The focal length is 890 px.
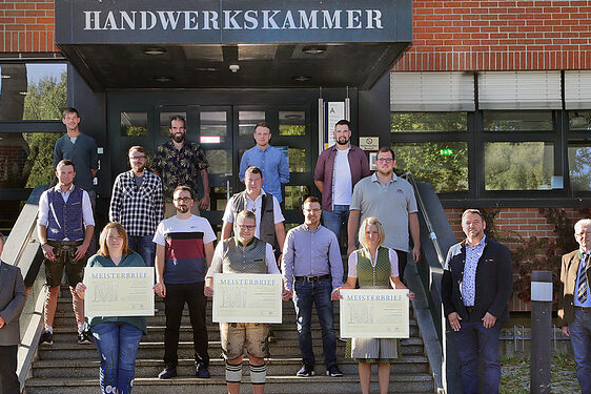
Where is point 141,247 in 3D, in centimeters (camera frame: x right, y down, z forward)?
(-163, 53, 934)

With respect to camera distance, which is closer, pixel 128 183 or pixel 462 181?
pixel 128 183

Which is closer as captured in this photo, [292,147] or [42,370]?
[42,370]

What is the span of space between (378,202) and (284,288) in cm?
152

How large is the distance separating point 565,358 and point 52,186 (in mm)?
6614

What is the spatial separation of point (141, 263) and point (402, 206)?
2.82 m

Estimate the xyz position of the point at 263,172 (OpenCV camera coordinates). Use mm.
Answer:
(-368, -277, 10188)

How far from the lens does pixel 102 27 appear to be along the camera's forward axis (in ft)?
31.0

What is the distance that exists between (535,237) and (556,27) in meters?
3.18

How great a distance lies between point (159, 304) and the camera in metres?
10.2

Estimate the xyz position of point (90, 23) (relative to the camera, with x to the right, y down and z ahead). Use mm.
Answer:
(-2192, -1861, 9442)

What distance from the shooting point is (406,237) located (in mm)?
9255

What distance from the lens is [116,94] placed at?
12649mm

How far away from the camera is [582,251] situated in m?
8.39

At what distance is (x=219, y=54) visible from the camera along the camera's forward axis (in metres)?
10.4

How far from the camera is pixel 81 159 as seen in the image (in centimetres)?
1037

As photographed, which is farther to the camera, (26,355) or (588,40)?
(588,40)

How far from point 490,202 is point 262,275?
253 inches

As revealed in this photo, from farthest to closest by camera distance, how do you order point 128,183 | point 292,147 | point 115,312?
point 292,147, point 128,183, point 115,312

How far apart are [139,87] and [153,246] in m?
3.91

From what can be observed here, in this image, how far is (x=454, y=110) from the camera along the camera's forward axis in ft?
45.0

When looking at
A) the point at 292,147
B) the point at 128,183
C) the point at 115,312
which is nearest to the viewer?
the point at 115,312

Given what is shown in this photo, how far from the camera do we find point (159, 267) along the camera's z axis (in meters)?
8.48
